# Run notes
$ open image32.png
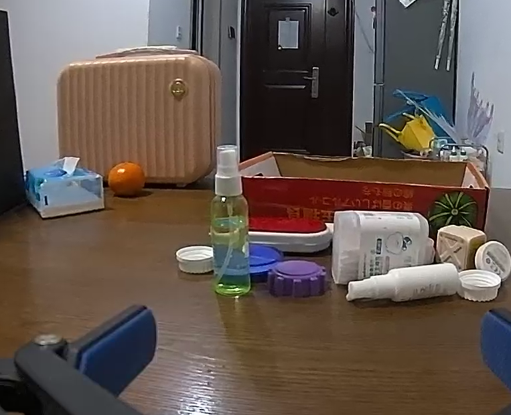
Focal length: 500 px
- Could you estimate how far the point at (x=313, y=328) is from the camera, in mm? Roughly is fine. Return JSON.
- {"answer_mm": 372}
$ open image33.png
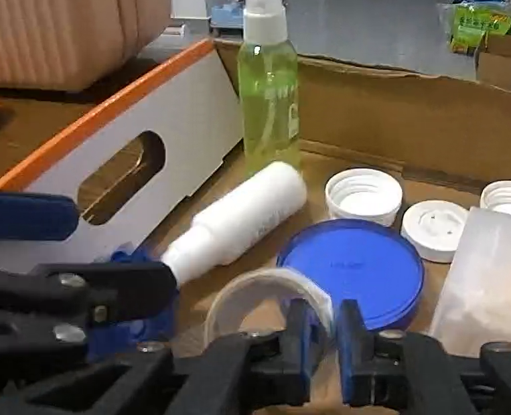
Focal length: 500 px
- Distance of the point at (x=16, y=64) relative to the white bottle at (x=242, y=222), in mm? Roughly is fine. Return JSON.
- {"answer_mm": 306}
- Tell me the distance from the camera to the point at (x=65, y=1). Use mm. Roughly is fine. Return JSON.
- {"answer_mm": 352}
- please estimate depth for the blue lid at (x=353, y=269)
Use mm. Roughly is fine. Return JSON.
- {"answer_mm": 222}
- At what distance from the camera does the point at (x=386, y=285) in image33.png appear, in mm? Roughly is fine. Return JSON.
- {"answer_mm": 213}
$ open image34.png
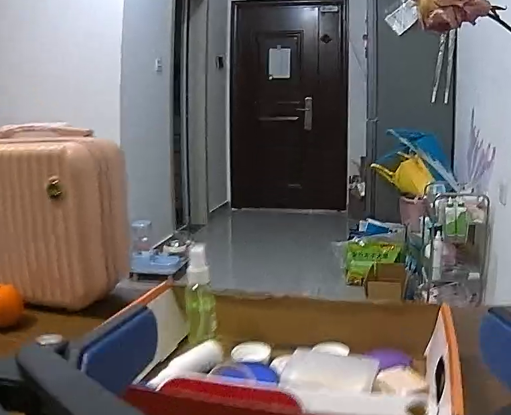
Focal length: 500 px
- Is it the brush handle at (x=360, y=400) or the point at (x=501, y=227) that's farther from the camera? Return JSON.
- {"answer": "point at (x=501, y=227)"}
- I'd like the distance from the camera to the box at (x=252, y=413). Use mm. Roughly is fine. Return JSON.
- {"answer_mm": 336}
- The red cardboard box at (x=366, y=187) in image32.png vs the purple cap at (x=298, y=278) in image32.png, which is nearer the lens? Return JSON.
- {"answer": "purple cap"}
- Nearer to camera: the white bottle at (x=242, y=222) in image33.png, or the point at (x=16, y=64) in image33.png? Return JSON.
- {"answer": "white bottle at (x=242, y=222) in image33.png"}
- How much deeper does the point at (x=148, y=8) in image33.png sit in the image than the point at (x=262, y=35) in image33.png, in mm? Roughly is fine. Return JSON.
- {"answer_mm": 188}
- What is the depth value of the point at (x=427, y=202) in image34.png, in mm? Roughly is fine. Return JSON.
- {"answer_mm": 2266}
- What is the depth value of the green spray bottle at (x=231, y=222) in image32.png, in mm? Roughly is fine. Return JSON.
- {"answer_mm": 421}
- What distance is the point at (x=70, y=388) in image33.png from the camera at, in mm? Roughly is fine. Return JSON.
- {"answer_mm": 83}
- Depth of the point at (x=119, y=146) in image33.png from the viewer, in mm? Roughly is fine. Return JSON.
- {"answer_mm": 247}
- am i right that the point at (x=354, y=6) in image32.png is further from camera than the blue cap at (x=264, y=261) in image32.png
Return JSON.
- {"answer": true}
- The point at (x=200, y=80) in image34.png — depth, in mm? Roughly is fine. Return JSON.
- {"answer_mm": 4293}
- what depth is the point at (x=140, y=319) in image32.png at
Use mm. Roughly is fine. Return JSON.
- {"answer_mm": 141}
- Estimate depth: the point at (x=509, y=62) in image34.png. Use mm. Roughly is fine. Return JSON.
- {"answer_mm": 1704}
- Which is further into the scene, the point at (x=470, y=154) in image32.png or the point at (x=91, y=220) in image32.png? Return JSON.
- {"answer": "point at (x=470, y=154) in image32.png"}
